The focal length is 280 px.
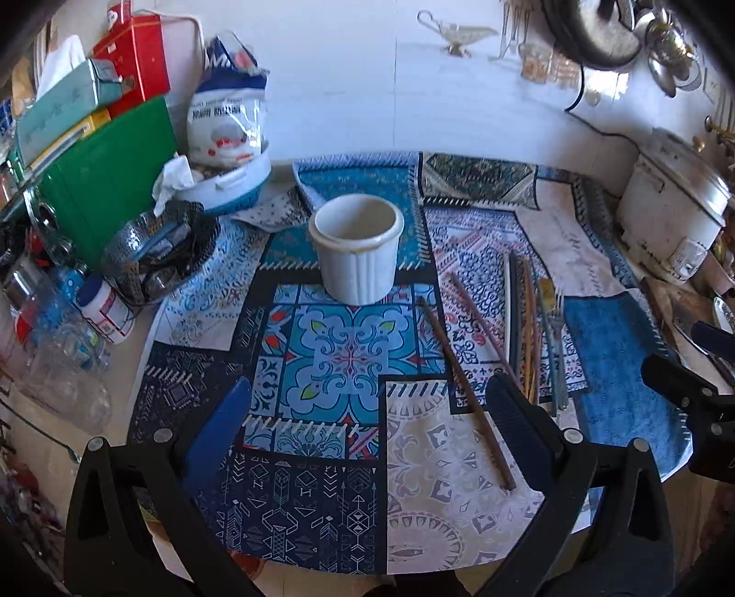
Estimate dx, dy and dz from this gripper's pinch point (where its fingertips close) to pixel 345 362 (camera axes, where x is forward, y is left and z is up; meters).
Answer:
(0.148, 0.022, -0.032)

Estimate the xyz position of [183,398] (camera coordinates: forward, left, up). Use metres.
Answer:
(0.242, 0.198, -0.111)

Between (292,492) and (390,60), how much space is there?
587 mm

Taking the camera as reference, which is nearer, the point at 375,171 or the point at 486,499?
the point at 486,499

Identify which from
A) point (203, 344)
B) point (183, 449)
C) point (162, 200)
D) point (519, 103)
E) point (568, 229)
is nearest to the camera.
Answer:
point (183, 449)

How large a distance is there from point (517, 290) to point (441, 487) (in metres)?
0.259

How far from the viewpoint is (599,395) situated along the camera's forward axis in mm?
237

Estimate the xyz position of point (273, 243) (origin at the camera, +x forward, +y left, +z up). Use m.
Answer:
(0.394, 0.139, 0.077)

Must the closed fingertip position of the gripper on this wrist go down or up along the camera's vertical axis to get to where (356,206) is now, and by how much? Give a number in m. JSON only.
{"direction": "up", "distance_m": 0.134}

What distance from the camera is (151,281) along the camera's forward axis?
29.0cm

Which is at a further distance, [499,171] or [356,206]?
[499,171]

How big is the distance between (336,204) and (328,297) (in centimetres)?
10.8

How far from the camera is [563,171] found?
459 millimetres

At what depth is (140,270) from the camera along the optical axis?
27.6cm

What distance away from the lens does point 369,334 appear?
0.299 m

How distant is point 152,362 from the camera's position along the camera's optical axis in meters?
0.266

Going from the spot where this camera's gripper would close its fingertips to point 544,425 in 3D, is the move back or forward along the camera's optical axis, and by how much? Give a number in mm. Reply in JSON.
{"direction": "back", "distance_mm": 58}

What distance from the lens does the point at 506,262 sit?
0.372 m

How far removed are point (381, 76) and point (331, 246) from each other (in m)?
0.342

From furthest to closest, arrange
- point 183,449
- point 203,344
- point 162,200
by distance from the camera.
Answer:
point 162,200
point 203,344
point 183,449

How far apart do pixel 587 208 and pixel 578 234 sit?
0.090m

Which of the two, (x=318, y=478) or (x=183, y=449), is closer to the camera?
(x=183, y=449)

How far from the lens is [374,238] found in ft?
0.838

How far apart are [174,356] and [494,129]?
0.623m

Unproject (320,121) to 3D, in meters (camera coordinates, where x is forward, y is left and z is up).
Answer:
(0.437, 0.086, 0.316)

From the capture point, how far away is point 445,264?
368mm

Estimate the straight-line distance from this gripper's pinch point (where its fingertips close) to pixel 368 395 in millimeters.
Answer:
139
